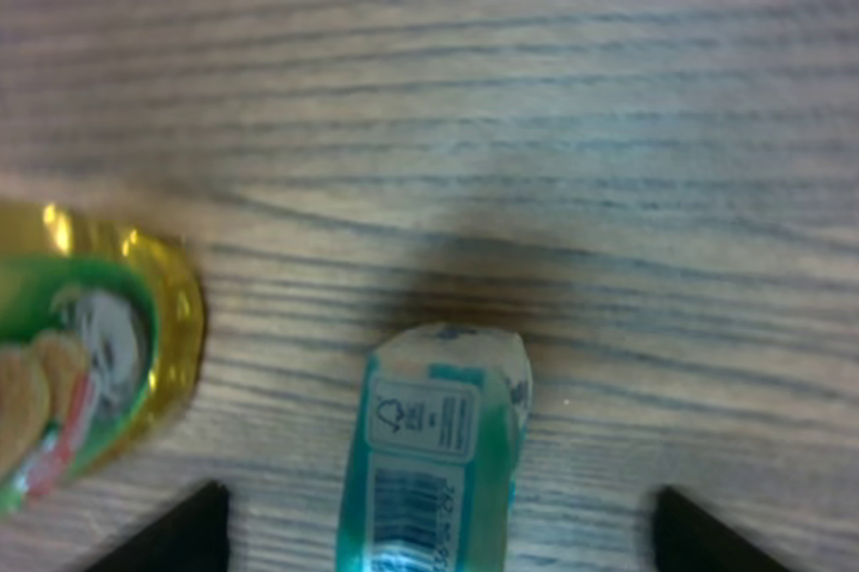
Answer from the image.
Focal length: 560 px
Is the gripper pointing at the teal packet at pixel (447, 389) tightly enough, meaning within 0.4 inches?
no
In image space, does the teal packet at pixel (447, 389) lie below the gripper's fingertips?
no
